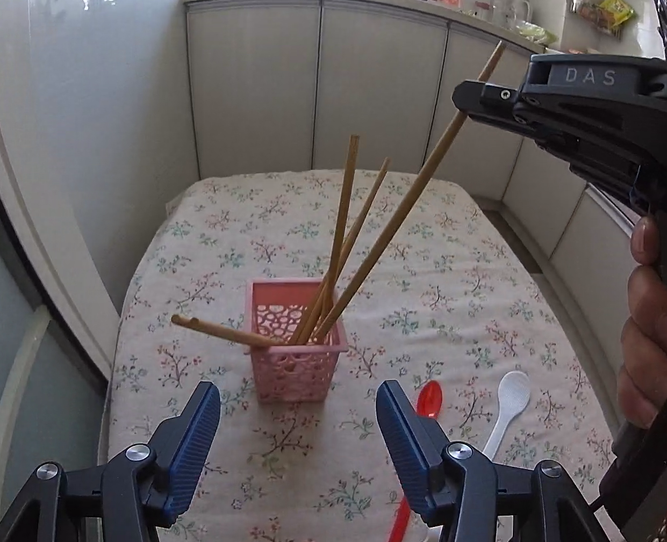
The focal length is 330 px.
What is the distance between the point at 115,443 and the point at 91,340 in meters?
0.10

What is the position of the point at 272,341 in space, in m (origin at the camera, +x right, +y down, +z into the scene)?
(-0.044, 0.051, 0.232)

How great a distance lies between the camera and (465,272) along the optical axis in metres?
0.49

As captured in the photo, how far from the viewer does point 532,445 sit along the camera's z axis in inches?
11.27

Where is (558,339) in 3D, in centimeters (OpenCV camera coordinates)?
(34.0, 9.2, 40.5)

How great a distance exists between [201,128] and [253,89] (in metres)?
0.22

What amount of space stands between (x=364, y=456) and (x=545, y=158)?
1.18 meters

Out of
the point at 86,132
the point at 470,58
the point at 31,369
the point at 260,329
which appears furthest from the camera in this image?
the point at 470,58

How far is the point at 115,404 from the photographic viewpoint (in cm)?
25.7

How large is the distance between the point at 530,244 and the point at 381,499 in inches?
46.87

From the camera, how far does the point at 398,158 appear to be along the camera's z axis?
1126 millimetres

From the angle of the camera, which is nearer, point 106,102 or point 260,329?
point 260,329

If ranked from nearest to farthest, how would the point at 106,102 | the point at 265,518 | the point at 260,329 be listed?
the point at 265,518 < the point at 260,329 < the point at 106,102

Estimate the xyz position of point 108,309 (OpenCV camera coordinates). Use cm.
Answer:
(-24.5, 3.8, 30.0)

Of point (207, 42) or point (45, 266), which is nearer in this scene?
point (45, 266)

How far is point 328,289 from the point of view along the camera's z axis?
0.895 ft

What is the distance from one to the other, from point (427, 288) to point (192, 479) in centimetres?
42.0

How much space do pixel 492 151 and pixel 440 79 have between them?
13.92 inches

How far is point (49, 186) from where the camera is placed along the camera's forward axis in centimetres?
18.9

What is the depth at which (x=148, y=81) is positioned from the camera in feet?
1.89

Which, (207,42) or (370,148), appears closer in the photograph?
(207,42)

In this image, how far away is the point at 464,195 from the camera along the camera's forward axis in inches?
26.78

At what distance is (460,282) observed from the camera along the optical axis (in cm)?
47.4
